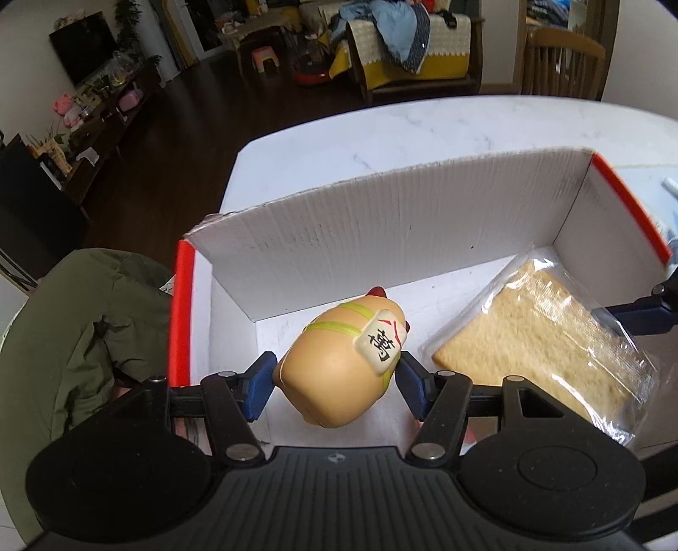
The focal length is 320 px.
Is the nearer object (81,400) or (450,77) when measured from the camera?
(81,400)

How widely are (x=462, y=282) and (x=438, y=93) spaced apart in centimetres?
188.7

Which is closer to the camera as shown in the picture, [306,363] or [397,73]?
[306,363]

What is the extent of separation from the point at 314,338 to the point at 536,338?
108mm

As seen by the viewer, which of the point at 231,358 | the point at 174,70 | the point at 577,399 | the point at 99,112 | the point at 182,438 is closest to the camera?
the point at 182,438

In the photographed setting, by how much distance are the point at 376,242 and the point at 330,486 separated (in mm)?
167

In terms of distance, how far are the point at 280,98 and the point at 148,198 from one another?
3.811 feet

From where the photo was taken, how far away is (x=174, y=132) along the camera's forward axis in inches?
81.96

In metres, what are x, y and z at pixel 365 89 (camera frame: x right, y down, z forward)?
(0.176, -1.123, 1.594)

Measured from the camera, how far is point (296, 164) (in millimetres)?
355

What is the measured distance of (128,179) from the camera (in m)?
1.861

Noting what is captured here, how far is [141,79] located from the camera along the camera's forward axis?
2483mm

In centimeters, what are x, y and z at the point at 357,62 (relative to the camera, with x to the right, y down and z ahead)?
(11.8, -121.2, 144.5)

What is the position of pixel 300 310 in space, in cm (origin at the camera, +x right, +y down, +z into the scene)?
(-2.8, 2.2, 24.9)

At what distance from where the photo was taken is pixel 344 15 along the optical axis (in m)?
1.469

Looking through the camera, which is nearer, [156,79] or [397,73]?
[397,73]

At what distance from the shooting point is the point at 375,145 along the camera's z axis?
351 millimetres

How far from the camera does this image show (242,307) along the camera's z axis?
23.0 cm

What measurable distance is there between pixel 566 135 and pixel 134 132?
3.291 metres

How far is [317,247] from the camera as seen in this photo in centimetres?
19.5

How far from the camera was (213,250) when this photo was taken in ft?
0.582

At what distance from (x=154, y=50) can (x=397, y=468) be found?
460.5cm

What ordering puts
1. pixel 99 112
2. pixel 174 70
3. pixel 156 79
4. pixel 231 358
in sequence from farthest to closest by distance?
pixel 174 70
pixel 156 79
pixel 99 112
pixel 231 358
